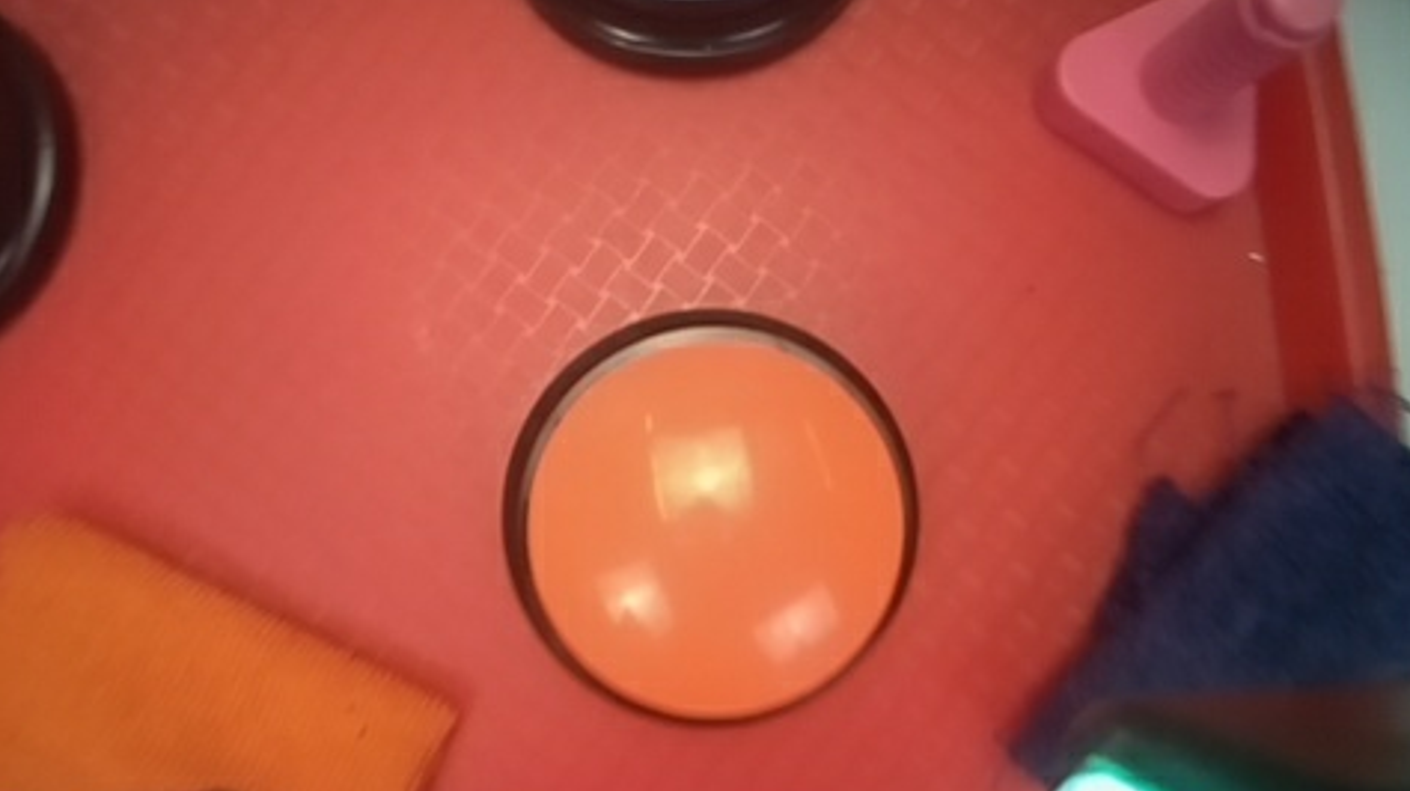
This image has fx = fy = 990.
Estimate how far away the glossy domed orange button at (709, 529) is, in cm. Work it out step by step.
Real span: about 7.7 cm
Opposite edges: (709, 316), (709, 718)
Apparent span = 718 - 316 = 402 px
Distance from the camera = focal length * real span / apparent span = 990 * 7.7 / 402 = 19.0 cm
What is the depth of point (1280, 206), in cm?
21.5
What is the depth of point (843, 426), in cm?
18.5
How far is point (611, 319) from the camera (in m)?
0.216
